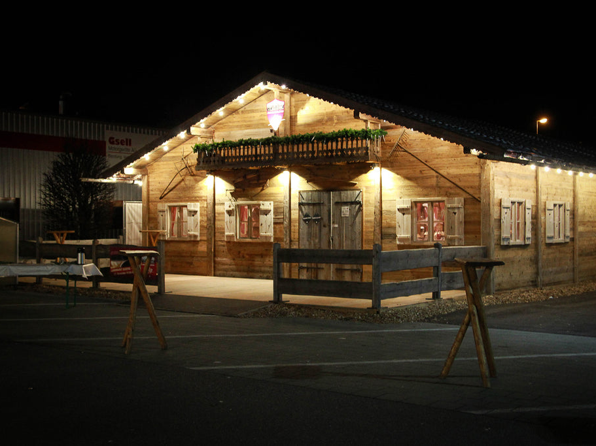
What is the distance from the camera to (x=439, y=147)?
15.8m

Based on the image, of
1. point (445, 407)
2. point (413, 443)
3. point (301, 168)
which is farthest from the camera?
point (301, 168)

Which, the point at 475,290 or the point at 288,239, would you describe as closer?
the point at 475,290

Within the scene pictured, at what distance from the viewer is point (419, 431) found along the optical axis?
547 cm

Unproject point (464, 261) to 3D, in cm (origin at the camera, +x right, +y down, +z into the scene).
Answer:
(175, 40, 729)

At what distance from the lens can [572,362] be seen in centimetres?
813

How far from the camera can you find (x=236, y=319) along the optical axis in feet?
39.1

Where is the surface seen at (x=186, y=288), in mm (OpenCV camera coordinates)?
(-2643, 1561, 16408)

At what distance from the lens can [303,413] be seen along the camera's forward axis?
19.9 ft

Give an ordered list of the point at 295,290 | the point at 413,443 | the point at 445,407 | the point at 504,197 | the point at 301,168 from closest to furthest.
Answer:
1. the point at 413,443
2. the point at 445,407
3. the point at 295,290
4. the point at 504,197
5. the point at 301,168

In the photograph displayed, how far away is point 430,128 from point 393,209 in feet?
8.86

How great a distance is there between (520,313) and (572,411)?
21.5 feet

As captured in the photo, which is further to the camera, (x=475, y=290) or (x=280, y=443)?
(x=475, y=290)

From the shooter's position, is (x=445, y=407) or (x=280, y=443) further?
(x=445, y=407)

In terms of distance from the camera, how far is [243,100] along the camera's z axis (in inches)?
747

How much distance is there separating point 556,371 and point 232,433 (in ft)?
13.1

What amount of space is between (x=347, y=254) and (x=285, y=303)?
164 cm

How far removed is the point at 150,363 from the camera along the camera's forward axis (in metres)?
8.23

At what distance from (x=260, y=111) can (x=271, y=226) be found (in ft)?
10.4

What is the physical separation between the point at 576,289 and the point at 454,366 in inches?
395

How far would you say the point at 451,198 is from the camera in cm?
1553

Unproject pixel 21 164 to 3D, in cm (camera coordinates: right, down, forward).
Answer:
(-1080, -230, 2707)

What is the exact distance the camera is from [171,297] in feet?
47.9
